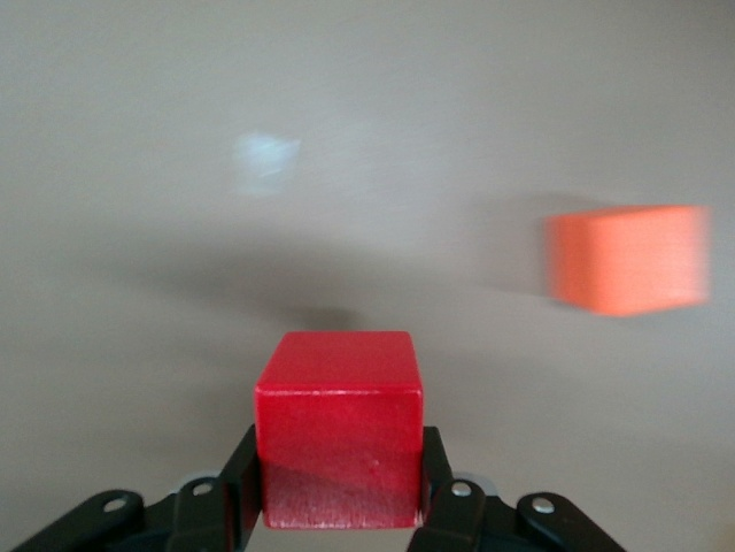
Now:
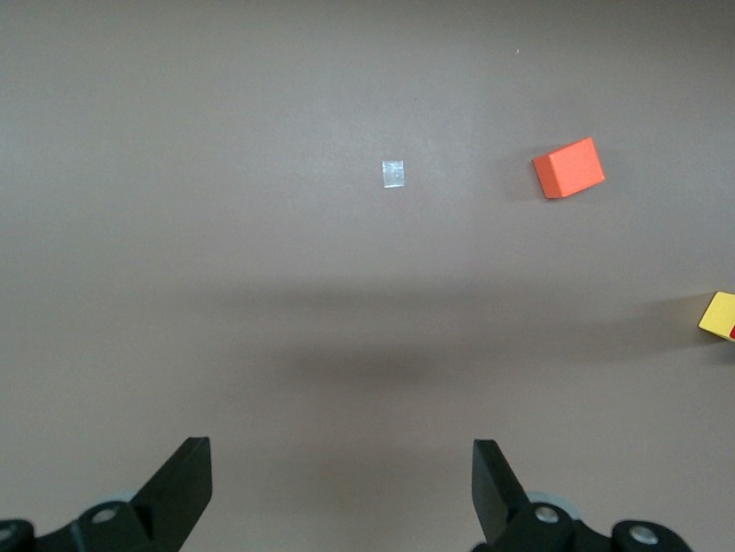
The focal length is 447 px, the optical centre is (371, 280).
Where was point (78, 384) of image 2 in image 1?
out of view
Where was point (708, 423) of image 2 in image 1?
out of view
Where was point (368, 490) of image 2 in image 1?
out of view
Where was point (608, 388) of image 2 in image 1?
out of view
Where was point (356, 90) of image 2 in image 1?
out of view
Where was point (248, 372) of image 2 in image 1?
out of view
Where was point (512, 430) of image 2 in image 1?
out of view
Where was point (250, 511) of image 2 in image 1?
out of view
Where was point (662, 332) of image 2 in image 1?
out of view
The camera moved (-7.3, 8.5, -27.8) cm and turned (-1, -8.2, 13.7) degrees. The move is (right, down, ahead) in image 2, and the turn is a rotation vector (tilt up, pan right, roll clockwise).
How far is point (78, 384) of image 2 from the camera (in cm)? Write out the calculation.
Match in image 1: out of view, so can't triangulate
Depth by eye ≈ 54.6 cm
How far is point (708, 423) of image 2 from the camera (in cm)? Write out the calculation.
Match in image 1: out of view, so can't triangulate
Depth by eye ≈ 56.5 cm
